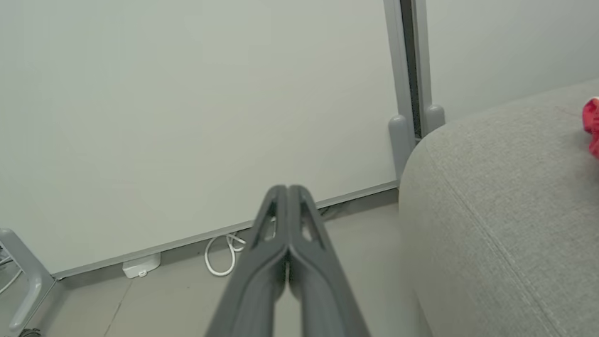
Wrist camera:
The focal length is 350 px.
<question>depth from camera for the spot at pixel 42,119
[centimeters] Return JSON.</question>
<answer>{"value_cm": 68.3}</answer>
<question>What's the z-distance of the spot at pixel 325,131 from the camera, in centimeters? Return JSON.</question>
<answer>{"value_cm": 75.2}</answer>
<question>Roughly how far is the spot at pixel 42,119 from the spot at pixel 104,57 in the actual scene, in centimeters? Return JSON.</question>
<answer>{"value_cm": 19.5}</answer>
